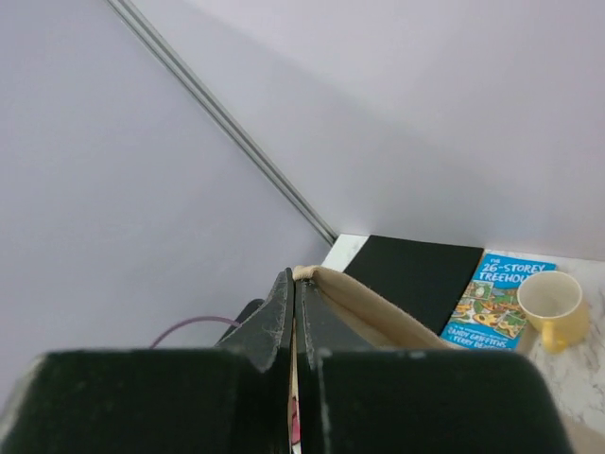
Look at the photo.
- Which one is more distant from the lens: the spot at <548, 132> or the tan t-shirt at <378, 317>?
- The farther one is the spot at <548, 132>.
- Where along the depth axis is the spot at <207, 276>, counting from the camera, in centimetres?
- I'd estimate 91.9 centimetres.
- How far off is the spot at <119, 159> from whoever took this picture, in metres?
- Depth: 0.778 metres.
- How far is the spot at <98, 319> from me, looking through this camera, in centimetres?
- It's roughly 77.6 centimetres from the lens.
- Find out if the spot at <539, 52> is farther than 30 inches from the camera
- No.
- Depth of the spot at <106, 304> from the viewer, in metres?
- Depth: 0.782 metres.
